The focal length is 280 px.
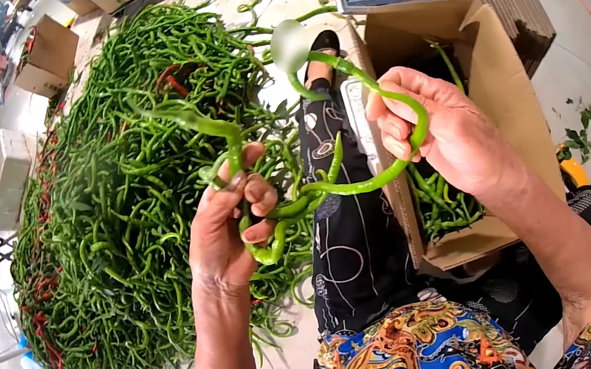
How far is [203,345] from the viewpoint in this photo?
0.918 ft

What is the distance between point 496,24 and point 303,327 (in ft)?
2.624

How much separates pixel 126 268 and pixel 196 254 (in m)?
0.495

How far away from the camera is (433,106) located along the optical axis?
178 mm

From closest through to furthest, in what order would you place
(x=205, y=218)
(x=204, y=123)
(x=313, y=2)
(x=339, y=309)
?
(x=204, y=123)
(x=205, y=218)
(x=339, y=309)
(x=313, y=2)

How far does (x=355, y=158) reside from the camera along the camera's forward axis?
380mm

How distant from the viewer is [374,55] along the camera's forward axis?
47.1cm

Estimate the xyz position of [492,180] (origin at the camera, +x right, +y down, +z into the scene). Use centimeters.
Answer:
(14.5, -0.5, 17.4)

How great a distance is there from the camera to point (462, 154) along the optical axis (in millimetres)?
172

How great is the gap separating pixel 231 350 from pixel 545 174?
0.459 metres

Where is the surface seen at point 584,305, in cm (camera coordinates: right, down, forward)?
(29.0, 12.2, 15.4)

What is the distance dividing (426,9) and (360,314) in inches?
19.23

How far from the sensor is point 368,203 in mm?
388

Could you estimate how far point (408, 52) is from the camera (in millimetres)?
456

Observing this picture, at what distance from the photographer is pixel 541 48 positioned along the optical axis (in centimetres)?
32.0

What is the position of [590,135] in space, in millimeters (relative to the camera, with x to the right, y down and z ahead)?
(958, -192, 541)

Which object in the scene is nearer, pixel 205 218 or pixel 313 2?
pixel 205 218

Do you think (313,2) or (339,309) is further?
(313,2)

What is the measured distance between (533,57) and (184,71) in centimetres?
85.5

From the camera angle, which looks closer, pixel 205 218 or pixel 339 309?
pixel 205 218

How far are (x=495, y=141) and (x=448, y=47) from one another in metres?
0.394

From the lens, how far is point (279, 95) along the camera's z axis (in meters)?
0.778

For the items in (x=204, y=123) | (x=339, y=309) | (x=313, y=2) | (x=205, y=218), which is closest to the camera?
(x=204, y=123)
